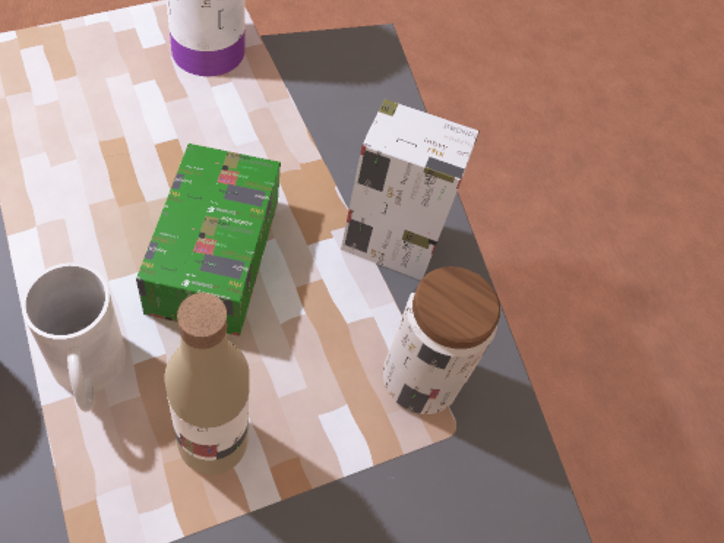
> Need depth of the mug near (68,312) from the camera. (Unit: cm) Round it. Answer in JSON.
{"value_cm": 66}
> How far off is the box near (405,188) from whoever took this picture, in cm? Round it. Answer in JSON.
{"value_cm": 66}
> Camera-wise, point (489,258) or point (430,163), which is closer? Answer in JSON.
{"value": "point (430,163)"}
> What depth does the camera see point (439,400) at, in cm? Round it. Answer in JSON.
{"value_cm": 67}
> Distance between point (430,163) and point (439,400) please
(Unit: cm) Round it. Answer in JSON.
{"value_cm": 20}
